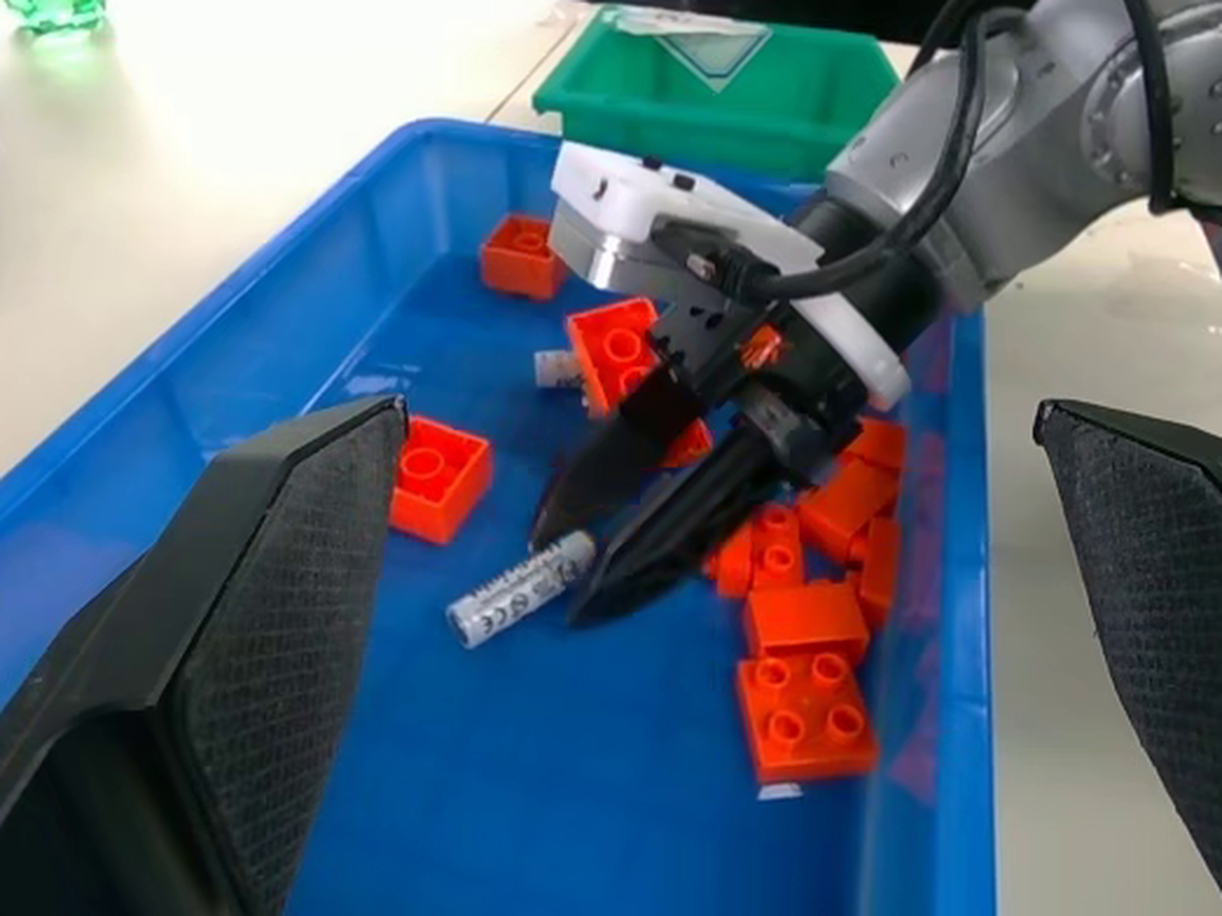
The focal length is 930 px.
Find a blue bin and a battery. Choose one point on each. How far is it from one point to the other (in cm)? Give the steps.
Blue bin: at (550, 769), depth: about 22.6 cm
Battery: at (508, 599), depth: about 25.1 cm
Offset in the image plane: about 3.8 cm
Depth offset = 25.1 - 22.6 = 2.5 cm
Distance = sqrt(offset in the image plane^2 + depth offset^2) = sqrt(3.8^2 + 2.5^2) = 4.5 cm
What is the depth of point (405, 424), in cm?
10.0
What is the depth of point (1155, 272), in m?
0.438
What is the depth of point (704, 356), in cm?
24.4
